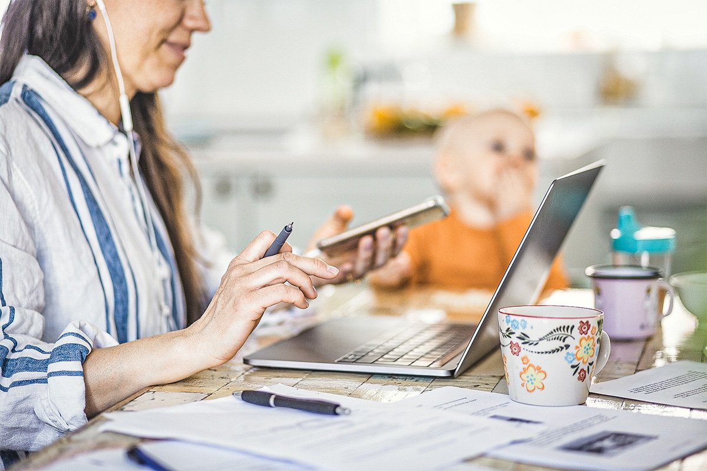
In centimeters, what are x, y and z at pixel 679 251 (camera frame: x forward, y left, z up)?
(379, -149, -7)

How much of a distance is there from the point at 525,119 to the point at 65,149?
1294mm

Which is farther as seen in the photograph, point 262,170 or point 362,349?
point 262,170

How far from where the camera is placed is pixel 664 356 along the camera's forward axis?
1.03 meters

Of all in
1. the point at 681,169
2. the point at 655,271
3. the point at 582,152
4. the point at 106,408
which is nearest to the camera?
the point at 106,408

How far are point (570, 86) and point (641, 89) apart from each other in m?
0.35

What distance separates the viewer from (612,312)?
112 centimetres

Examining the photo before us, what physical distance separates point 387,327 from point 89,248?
16.8 inches

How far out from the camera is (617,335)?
111cm

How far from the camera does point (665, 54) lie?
4094 mm

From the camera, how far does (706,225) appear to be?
12.7 ft

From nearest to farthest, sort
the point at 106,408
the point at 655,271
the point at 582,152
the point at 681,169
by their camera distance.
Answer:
1. the point at 106,408
2. the point at 655,271
3. the point at 582,152
4. the point at 681,169

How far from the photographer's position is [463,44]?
413 cm

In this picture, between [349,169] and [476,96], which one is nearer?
[349,169]

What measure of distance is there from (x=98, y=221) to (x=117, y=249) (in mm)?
46

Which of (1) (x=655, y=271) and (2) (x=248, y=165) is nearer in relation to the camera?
(1) (x=655, y=271)

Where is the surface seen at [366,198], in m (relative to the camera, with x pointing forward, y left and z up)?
(3.11, -0.05, 0.14)

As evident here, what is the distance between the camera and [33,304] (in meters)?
0.94

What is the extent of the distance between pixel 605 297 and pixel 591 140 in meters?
2.54

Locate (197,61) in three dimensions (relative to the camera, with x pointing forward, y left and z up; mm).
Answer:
(4375, 822, 918)

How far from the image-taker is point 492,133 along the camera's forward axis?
2016mm

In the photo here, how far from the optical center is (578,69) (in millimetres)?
4160

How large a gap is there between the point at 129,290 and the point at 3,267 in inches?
9.8
